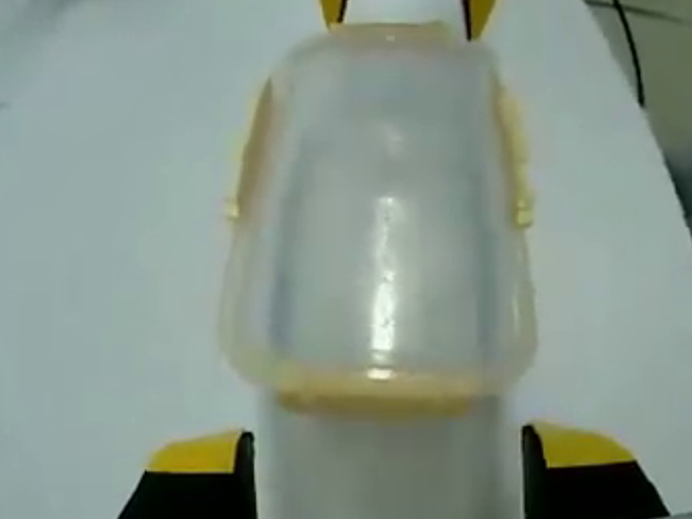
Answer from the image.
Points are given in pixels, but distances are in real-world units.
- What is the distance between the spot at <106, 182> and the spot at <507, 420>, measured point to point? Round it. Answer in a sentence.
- Measured in 3D, the distance from the spot at <106, 182> to the spot at <507, 420> is 28 cm.
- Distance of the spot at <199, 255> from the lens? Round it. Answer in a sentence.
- The camera's distance to the spot at <199, 255> comes out to 24 cm.
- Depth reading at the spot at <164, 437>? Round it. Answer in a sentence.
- In camera coordinates, the spot at <164, 437> has a depth of 19 cm.
